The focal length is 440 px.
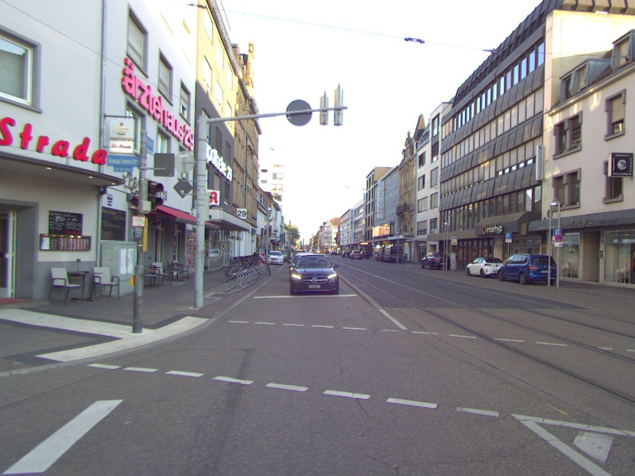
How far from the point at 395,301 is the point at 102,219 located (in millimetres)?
9433

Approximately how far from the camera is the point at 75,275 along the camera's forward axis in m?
12.7

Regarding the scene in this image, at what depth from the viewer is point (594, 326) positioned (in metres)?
9.35

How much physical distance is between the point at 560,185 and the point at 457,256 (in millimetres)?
19696

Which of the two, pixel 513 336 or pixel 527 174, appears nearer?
pixel 513 336

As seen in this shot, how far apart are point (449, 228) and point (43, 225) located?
35.5 meters

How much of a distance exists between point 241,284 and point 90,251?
6.32m

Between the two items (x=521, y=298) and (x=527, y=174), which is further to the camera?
(x=527, y=174)

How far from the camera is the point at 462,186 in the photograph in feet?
152

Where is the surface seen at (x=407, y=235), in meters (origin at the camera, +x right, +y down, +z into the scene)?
(14.31, -0.35, 69.07)

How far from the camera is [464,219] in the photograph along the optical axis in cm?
4506

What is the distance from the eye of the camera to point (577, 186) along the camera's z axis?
26466mm

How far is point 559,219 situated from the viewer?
84.1ft

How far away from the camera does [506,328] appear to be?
895 cm

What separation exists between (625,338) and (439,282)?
13.1 meters

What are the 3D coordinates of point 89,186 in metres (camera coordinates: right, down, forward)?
(-6.61, -1.44, 13.09)

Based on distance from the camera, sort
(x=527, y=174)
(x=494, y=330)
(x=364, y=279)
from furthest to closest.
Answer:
1. (x=527, y=174)
2. (x=364, y=279)
3. (x=494, y=330)

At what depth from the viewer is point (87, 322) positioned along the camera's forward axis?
920cm

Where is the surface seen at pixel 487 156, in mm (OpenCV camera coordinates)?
(15540, -7149, 39603)

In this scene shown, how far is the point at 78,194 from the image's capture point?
12.7 m

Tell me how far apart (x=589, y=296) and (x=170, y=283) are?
17380 millimetres

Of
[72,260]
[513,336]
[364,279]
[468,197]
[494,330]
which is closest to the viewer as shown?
[513,336]

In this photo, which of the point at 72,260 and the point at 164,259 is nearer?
the point at 72,260
